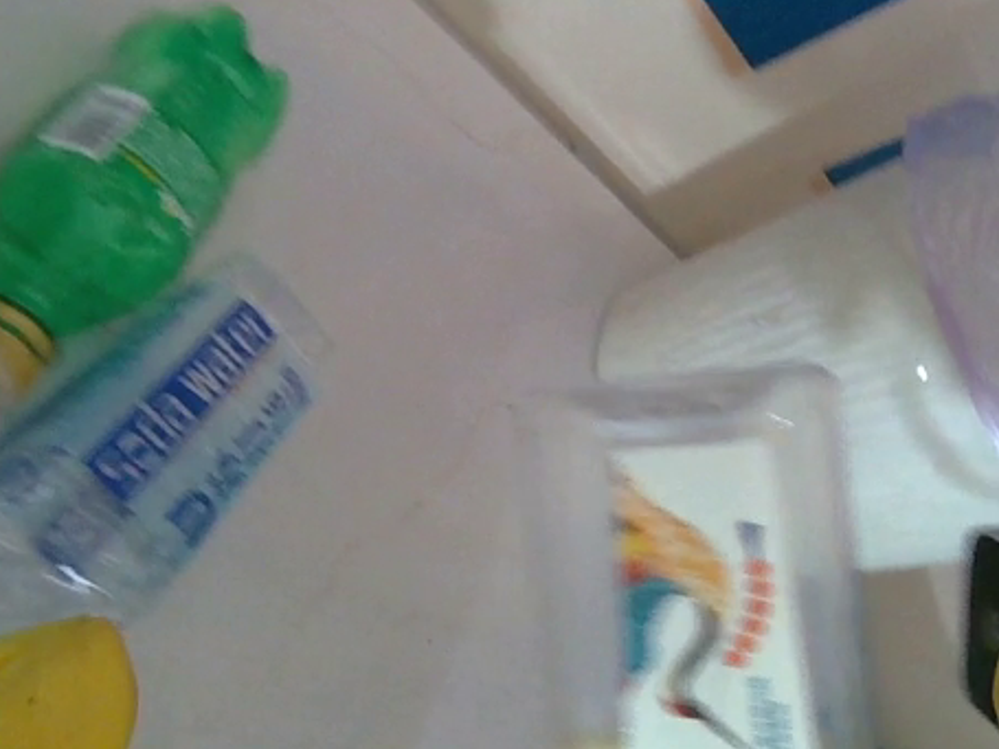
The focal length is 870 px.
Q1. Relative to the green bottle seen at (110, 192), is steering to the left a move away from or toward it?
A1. toward

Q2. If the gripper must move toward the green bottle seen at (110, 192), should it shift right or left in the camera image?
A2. left

